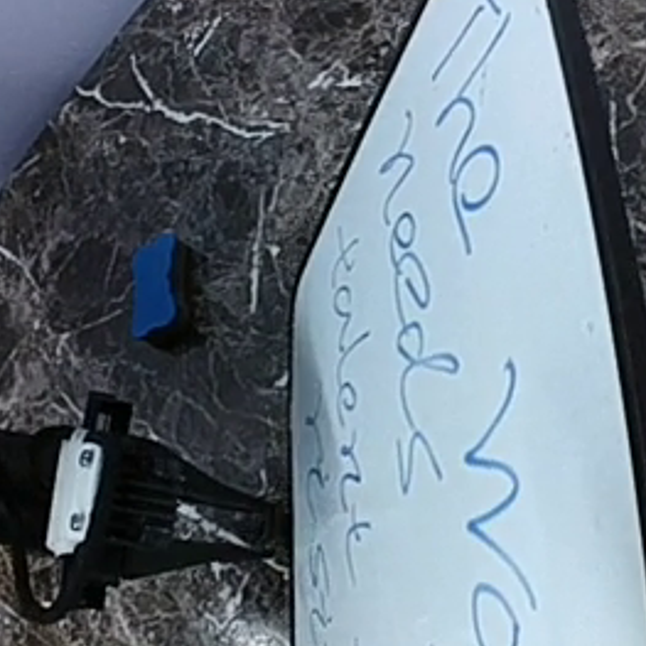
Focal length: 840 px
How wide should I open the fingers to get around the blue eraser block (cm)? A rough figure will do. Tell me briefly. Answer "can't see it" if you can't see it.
About 4 centimetres across.
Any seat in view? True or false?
false
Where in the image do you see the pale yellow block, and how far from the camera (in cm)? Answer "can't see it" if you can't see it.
can't see it
